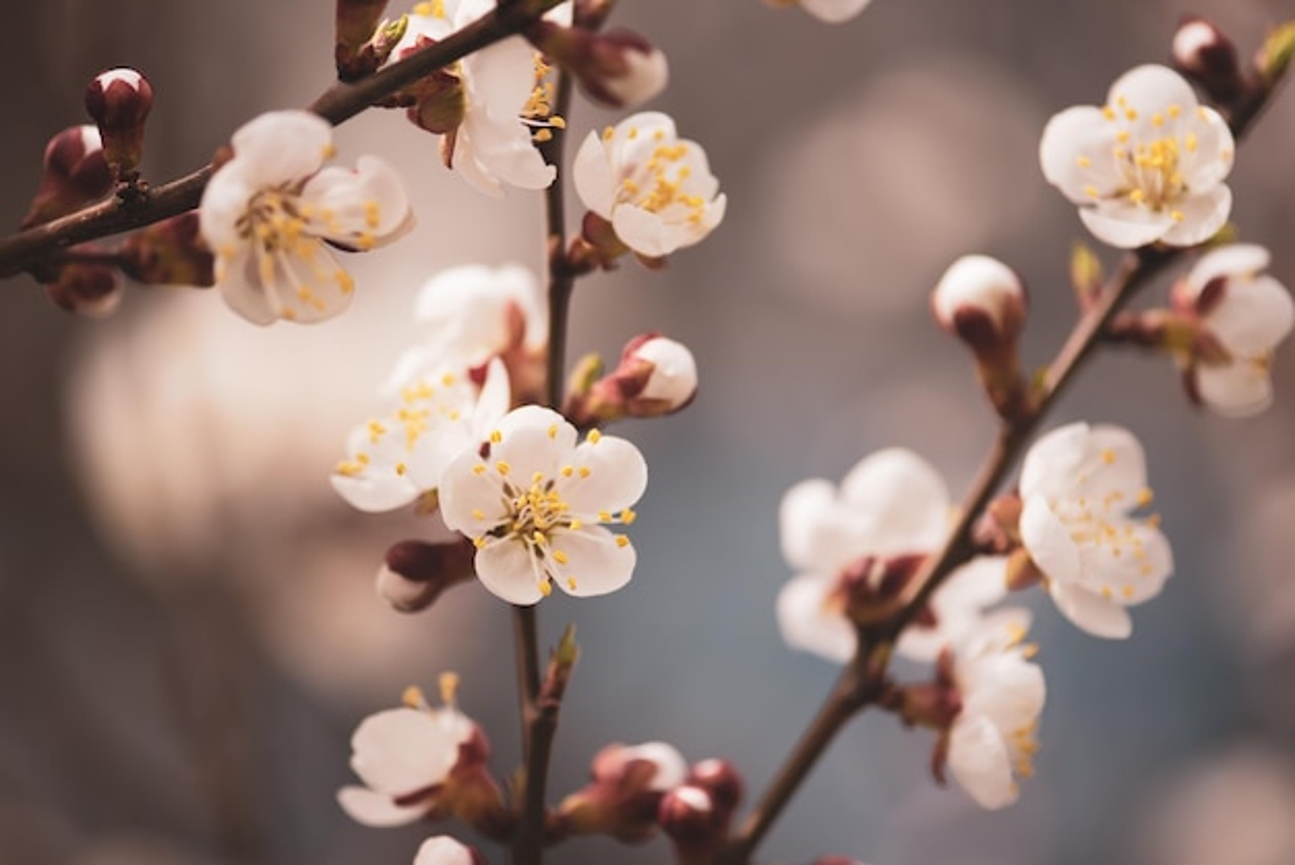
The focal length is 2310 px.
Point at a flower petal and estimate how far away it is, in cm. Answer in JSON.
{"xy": [408, 748], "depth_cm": 25.4}
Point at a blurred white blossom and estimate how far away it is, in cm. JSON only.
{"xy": [1093, 524], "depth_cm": 26.8}
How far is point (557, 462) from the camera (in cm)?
23.5
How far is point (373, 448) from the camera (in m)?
0.248
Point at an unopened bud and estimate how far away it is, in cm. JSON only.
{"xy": [987, 323], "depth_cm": 27.2}
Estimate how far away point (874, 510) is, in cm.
29.8
